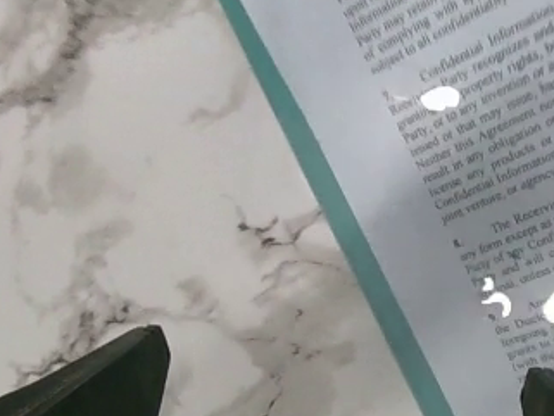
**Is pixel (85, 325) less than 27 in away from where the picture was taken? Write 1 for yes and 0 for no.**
1

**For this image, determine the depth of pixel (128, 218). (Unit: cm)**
About 25.3 cm.

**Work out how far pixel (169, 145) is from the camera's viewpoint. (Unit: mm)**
About 237 mm.

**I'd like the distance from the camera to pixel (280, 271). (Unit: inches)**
About 9.0 in.

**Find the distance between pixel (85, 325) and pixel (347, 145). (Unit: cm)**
About 13.7 cm.

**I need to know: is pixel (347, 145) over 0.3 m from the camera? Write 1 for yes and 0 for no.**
0

